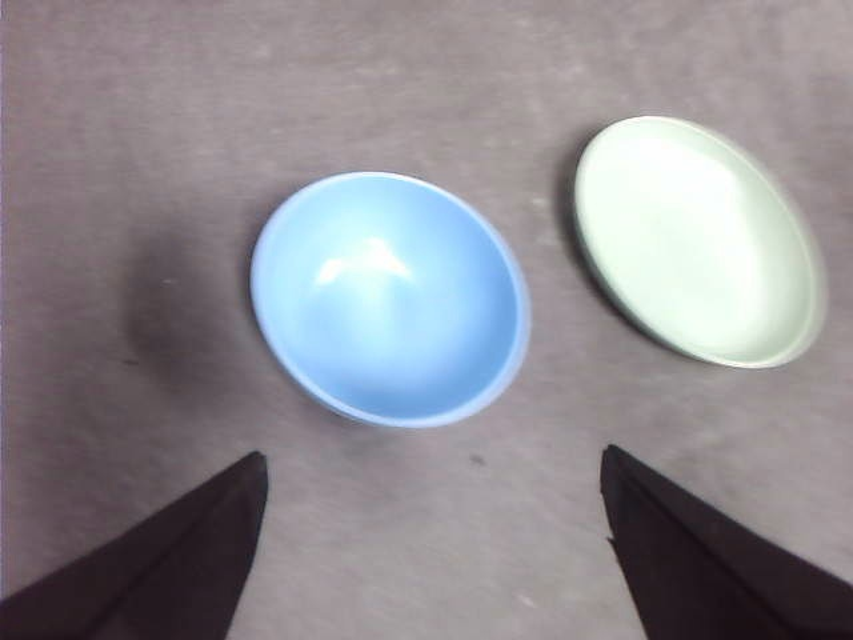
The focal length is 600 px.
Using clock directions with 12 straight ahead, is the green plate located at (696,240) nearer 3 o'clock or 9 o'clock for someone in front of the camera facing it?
9 o'clock
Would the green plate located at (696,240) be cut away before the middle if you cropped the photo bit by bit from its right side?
yes
